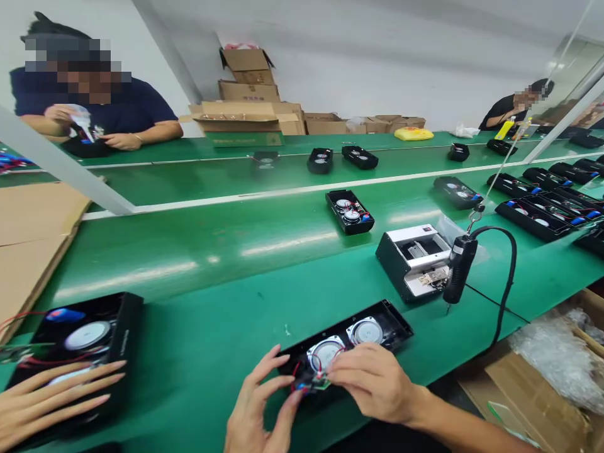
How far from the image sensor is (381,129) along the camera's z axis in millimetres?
2553

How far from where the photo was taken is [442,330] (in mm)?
358

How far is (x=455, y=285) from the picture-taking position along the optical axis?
1.044ft

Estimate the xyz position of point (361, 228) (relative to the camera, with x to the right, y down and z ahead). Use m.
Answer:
(0.181, 0.009, 0.595)

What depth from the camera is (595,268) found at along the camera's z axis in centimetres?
35.4

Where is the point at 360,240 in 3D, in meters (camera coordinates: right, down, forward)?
(0.180, 0.060, 0.606)

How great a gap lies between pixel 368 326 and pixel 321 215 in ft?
1.520

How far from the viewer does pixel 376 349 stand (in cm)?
28.5

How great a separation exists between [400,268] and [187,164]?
112.6 centimetres

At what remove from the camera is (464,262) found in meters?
0.291

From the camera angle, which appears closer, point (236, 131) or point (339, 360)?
point (339, 360)

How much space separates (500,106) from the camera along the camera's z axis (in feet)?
4.444

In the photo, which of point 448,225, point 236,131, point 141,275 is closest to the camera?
point 448,225

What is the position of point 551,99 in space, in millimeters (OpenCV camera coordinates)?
(4578, -3264, 2408)

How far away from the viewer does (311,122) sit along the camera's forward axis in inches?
104.73

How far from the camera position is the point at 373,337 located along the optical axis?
0.339m

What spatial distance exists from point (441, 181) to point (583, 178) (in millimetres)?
987

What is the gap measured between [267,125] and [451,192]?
1021 millimetres

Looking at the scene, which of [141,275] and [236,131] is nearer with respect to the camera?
[141,275]

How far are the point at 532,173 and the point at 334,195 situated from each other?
1.098 m

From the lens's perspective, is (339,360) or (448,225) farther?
(448,225)

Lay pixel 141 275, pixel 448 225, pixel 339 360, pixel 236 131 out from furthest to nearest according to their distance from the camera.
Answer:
pixel 236 131 → pixel 141 275 → pixel 448 225 → pixel 339 360

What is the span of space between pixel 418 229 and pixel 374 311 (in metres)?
0.260
